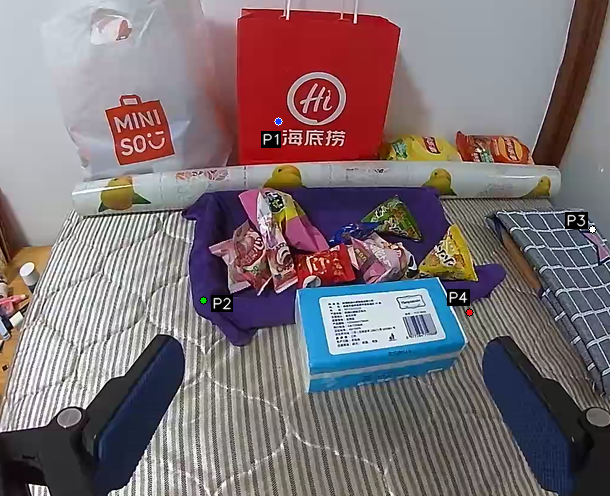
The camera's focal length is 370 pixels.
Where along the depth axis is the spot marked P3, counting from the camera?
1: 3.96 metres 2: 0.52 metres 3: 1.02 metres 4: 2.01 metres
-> 2
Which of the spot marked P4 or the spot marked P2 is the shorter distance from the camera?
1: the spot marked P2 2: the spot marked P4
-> 1
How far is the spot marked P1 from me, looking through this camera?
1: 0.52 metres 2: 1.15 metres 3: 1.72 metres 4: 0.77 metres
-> 1
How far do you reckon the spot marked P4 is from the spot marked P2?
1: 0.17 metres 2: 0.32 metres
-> 2
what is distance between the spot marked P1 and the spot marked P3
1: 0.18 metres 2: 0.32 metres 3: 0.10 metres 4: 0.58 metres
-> 4
